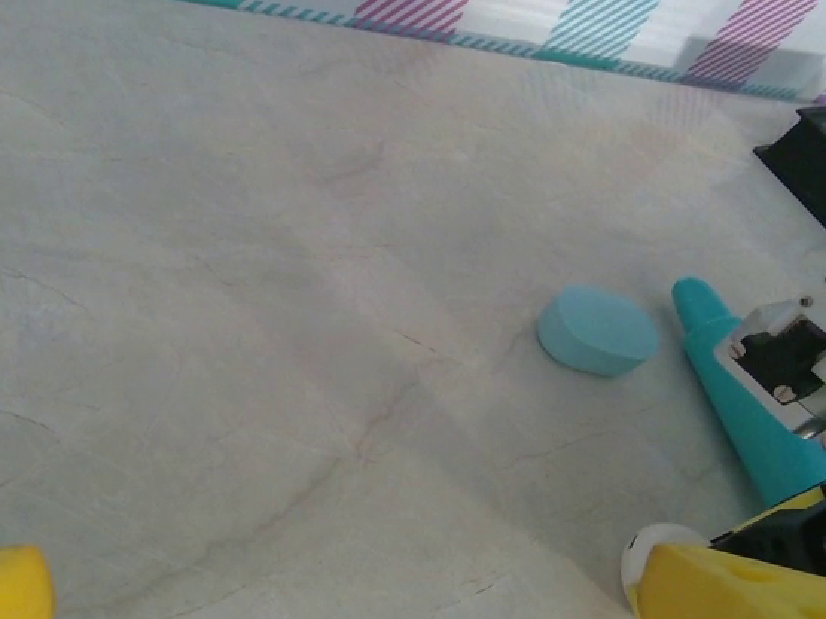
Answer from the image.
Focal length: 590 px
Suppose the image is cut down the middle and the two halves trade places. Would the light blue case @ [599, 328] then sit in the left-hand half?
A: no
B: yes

B

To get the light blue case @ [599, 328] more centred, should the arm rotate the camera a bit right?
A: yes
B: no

A

